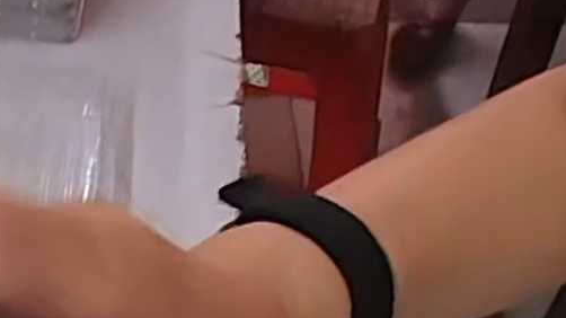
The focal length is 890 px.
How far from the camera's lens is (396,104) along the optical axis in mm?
1802

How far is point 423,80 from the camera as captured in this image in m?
1.82

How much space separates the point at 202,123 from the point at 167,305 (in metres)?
0.33

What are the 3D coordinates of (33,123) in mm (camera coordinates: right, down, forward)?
(-149, -21, 523)

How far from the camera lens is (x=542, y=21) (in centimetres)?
163.8

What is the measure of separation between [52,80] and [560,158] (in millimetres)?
295

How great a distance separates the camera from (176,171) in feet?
1.71

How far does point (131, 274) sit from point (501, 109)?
236mm

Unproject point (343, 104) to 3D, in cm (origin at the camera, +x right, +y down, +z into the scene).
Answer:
(9.9, -9.1, 148.5)

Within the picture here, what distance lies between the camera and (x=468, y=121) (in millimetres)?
392

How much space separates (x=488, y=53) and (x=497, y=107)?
151.1 cm

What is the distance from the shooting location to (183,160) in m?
0.52

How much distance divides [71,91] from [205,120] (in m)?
0.08

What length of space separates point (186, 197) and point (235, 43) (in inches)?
5.18

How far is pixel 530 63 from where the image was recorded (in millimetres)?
1686

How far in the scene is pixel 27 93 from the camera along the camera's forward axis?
0.52 metres

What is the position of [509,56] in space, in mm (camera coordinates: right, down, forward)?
(411, -187, 1658)

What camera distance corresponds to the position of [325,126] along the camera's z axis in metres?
1.53
